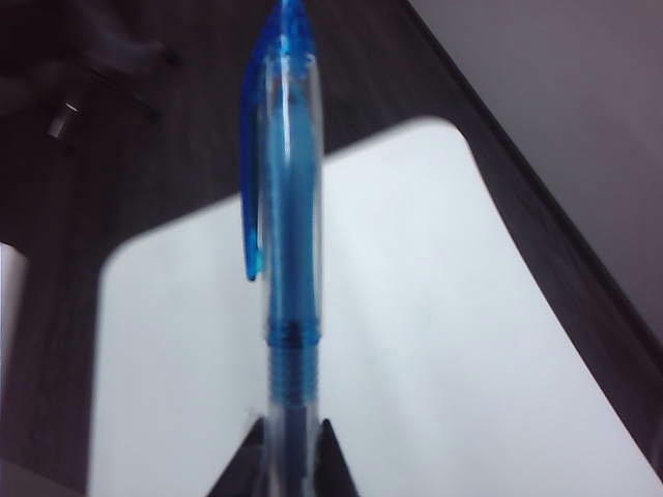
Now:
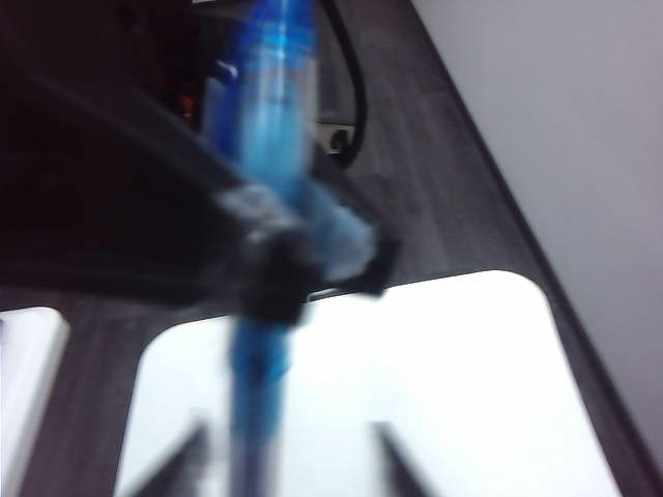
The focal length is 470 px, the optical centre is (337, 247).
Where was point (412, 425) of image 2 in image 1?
[345, 264]
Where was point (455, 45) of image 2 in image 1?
out of view
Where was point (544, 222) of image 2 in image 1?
[499, 98]
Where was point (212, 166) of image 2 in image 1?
moved
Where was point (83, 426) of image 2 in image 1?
hidden
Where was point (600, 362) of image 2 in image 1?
[570, 220]
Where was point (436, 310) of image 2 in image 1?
[361, 165]
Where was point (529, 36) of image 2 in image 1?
out of view
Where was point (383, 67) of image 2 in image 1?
out of view
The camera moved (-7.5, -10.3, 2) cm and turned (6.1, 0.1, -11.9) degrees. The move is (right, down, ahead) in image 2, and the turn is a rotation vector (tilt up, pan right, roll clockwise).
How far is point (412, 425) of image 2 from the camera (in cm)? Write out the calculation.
Same point in image 1: (345, 264)
Lens distortion: small
With the camera's turn undone = (345, 264) rotated by (-6.1, -0.1, 11.9) degrees = (335, 315)
Disparity in y = 315 - 425 = -110 px
Pixels from centre = 315 - 247 = 68 px
Depth = (focal length * move down - pixels from centre * move ahead) / disparity = (470 * (-10.3) - 68 * 2) / (-110) = (-4841 - 136) / (-110) = -4977 / (-110) = 45.2 cm
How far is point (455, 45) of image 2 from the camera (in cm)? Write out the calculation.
Same point in image 1: out of view, so can't triangulate
Estimated depth ~ 209.3 cm
